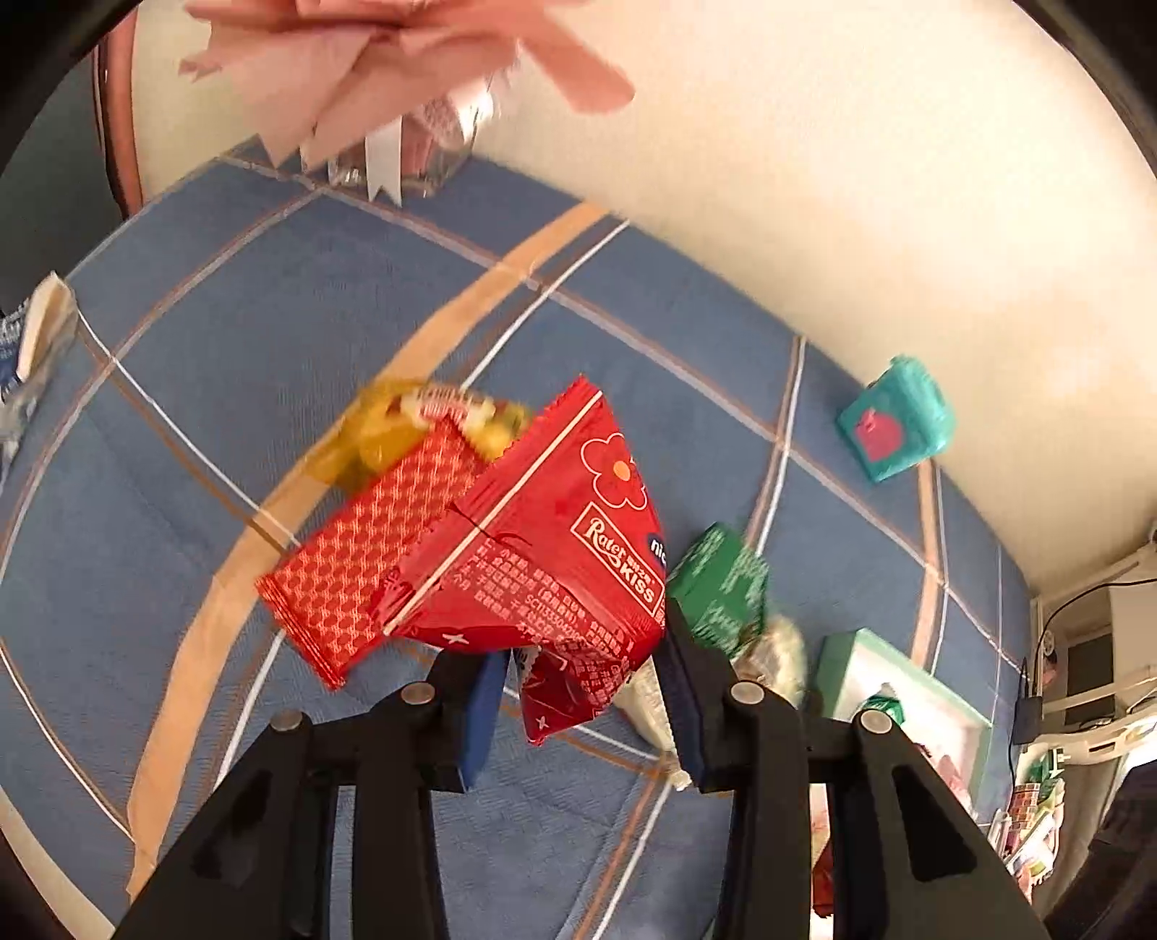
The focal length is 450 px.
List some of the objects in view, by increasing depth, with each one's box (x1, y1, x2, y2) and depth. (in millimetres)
1. red patterned snack packet: [372, 378, 665, 743]; 86 mm
2. pink paper flower: [580, 433, 647, 510]; 100 mm
3. red patterned snack packet: [256, 419, 485, 688]; 161 mm
4. yellow candy wrapper: [307, 378, 532, 495]; 175 mm
5. clear plastic bag: [614, 615, 807, 790]; 187 mm
6. green candy packet: [667, 523, 769, 657]; 204 mm
7. green candy packet: [858, 683, 905, 725]; 223 mm

